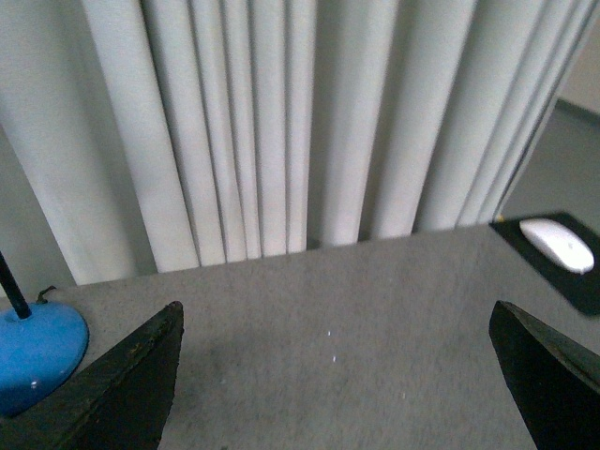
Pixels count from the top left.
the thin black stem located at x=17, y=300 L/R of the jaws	Left.
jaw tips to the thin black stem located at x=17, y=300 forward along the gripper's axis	220 millimeters.
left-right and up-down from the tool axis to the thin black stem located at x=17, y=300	Left: 305 millimeters, down: 188 millimeters.
